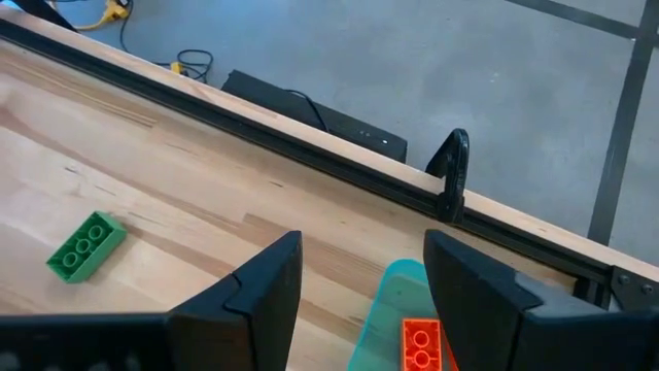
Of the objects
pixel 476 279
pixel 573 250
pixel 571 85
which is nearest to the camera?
pixel 476 279

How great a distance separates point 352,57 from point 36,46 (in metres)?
1.163

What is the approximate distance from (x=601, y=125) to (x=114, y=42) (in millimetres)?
2079

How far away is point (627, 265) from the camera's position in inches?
12.46

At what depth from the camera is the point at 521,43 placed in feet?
4.735

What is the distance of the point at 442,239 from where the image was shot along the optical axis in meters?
0.095

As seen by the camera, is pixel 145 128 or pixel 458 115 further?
pixel 458 115

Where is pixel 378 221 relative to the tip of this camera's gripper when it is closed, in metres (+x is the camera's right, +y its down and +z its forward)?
(0.033, 0.018, 0.236)

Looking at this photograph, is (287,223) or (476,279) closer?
(476,279)

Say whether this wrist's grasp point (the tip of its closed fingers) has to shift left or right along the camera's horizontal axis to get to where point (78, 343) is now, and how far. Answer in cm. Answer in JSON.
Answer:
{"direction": "left", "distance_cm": 3.9}

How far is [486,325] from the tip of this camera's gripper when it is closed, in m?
0.046

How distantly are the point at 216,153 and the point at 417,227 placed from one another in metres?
0.232

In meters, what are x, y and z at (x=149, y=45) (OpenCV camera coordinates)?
(-0.816, -0.614, 1.449)

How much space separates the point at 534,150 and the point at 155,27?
1.692 meters

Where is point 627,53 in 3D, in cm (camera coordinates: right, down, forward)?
(126.7, -57.7, 143.6)

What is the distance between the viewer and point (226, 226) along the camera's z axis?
0.346m

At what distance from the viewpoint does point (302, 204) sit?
0.352 m

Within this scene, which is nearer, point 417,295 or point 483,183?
point 417,295

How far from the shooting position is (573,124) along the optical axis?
1331 mm

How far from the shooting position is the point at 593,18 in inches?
58.30

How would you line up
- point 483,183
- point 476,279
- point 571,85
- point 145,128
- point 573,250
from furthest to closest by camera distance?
1. point 571,85
2. point 483,183
3. point 145,128
4. point 573,250
5. point 476,279

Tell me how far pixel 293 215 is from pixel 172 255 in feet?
0.425

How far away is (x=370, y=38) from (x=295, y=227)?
1.307 metres

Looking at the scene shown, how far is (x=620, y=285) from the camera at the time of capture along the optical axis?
0.299 meters

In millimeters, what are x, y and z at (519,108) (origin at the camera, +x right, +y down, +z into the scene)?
(747, -314, 1349)

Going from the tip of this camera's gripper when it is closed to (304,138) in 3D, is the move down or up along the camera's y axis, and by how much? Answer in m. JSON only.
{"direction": "up", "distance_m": 0.071}

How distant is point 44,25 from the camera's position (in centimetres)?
41.3
